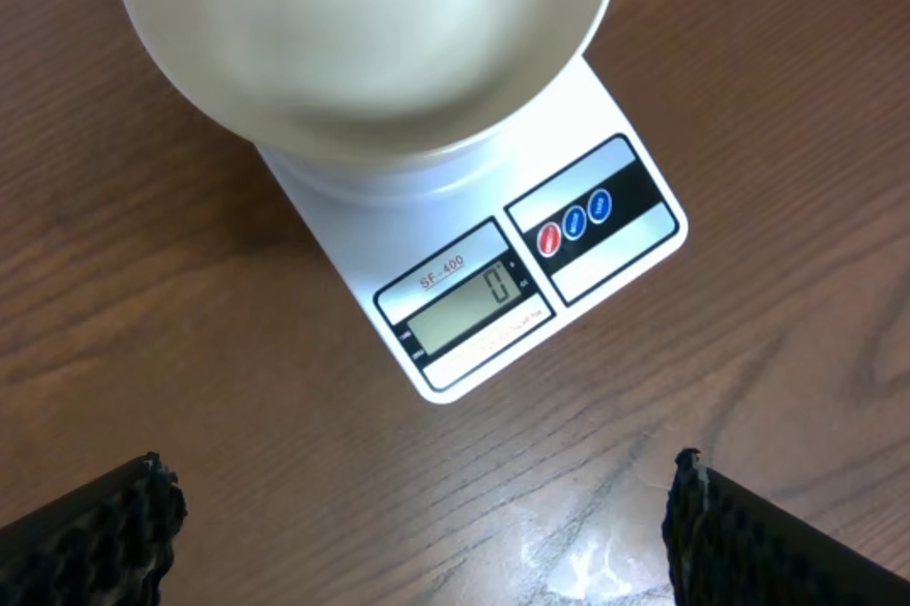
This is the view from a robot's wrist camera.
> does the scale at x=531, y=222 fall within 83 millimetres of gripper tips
no
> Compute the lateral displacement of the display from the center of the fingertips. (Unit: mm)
Looks like 28 millimetres to the right.
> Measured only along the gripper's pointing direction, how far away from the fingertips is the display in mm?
The display: 160 millimetres.
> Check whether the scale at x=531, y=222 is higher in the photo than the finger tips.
Yes.
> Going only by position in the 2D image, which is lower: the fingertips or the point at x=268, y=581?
The point at x=268, y=581 is lower in the 2D image.
